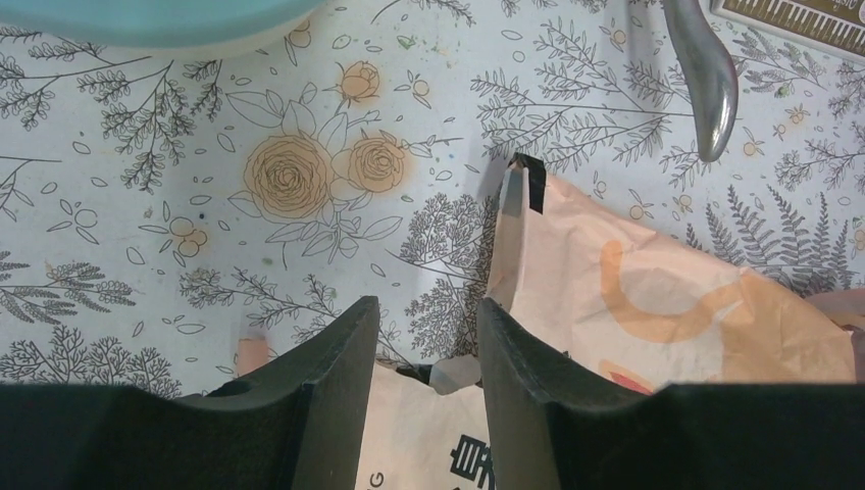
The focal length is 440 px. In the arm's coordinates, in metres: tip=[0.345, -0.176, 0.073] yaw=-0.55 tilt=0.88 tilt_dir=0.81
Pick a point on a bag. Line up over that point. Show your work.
Bag: pixel (659, 315)
Where the gripper would land: (396, 284)
Offset right in the image ≈ 0.120 m
Offset up in the image ≈ -0.013 m
Image right, in the arm's axes = (cos(yaw), sin(yaw)) = (cos(-0.55), sin(-0.55)) = (0.853, -0.523)
Image up, in the arm's axes = (-sin(yaw), cos(yaw)) = (0.523, 0.853)
Move = offset right × image right + offset up × image up = 0.120 × (0.853, -0.523) + (-0.013) × (0.523, 0.853) = (0.096, -0.074) m
New position = tip + move = (0.345, -0.176) + (0.096, -0.074) = (0.441, -0.250) m
Distance to move = √(0.096² + (-0.074)²) = 0.121 m
Lined up to begin with (within 0.02 m)? 0.121 ≥ 0.02, so no
